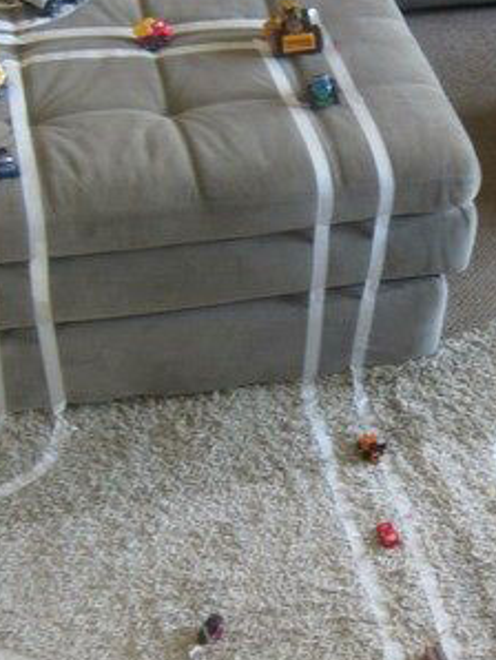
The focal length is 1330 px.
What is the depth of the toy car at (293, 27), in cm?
217.4
